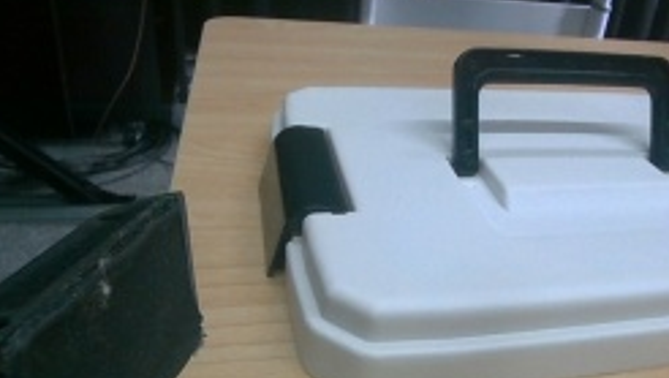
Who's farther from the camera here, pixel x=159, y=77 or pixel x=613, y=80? pixel x=159, y=77
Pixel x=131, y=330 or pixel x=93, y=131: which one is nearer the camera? pixel x=131, y=330
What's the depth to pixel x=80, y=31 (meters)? around 1.54 m
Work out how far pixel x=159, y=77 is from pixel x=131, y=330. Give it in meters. around 1.65 m
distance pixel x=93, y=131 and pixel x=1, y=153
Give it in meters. around 0.32 m
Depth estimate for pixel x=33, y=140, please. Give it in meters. around 1.66 m
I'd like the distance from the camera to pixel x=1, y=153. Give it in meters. around 1.36 m
